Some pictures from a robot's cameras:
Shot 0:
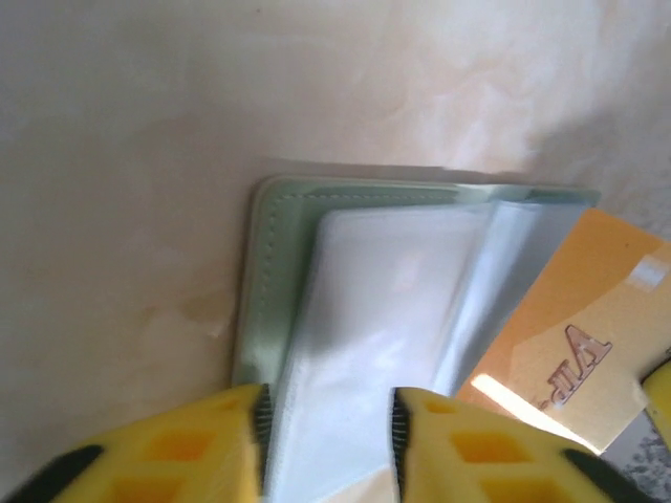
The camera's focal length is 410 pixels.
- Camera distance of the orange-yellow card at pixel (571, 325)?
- 13.6 centimetres.
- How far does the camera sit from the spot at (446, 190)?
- 11.2 centimetres.
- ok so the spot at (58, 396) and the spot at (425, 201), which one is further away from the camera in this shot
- The spot at (425, 201).
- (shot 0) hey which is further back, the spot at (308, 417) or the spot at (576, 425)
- The spot at (576, 425).
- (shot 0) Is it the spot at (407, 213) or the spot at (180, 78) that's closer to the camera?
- The spot at (180, 78).
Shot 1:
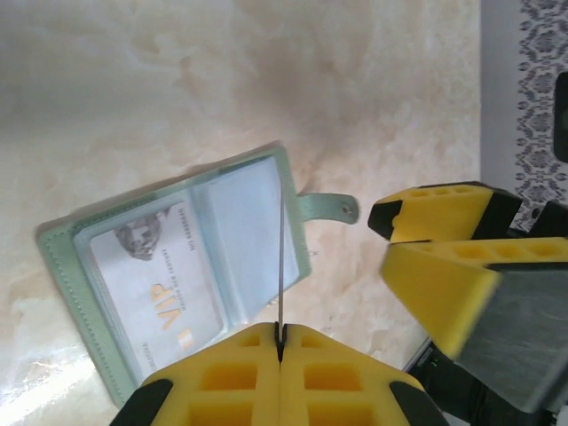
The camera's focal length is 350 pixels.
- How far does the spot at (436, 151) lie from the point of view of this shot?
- 44.3 centimetres.
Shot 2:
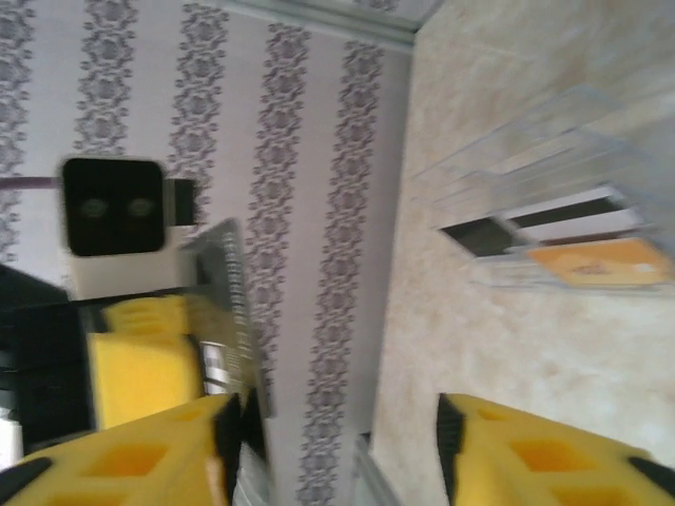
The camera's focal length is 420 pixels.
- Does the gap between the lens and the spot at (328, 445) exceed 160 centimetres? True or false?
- False.
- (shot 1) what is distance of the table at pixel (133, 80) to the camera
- 17.5 centimetres.
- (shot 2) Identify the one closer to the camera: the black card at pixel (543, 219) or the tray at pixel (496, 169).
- The black card.
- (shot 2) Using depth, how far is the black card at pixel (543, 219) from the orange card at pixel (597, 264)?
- 4.2 centimetres.
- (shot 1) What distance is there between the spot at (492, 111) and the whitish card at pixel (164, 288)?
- 61.8 centimetres.
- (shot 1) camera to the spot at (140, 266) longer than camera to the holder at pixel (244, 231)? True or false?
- False.
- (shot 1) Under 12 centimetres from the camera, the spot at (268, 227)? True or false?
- False.
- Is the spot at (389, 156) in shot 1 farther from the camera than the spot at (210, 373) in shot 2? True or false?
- True.
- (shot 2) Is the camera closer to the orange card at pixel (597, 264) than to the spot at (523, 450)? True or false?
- False.
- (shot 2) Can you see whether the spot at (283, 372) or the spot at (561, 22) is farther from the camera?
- The spot at (283, 372).
